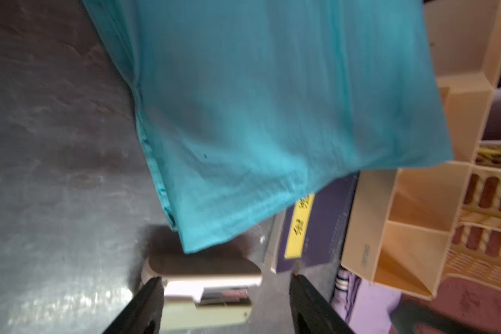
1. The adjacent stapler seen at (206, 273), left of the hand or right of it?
left
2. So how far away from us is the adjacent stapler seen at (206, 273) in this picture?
14.9 centimetres
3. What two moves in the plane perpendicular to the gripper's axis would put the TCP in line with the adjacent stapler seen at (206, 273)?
left by 1.6 centimetres / down by 4.2 centimetres
